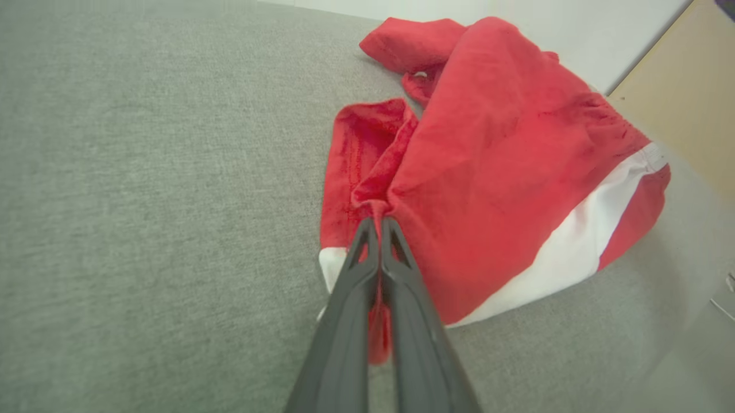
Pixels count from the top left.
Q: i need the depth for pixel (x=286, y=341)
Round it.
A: About 10 centimetres from the camera.
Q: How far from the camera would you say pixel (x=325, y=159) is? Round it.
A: Estimated at 15 centimetres.
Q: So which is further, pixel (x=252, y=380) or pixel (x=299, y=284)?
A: That would be pixel (x=299, y=284).
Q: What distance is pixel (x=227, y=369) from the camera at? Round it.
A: Pixel (x=227, y=369) sits about 9 centimetres away.
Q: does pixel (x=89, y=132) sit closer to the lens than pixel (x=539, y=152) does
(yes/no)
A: Yes
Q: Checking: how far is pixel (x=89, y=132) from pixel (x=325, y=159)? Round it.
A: I'd say 11 centimetres.
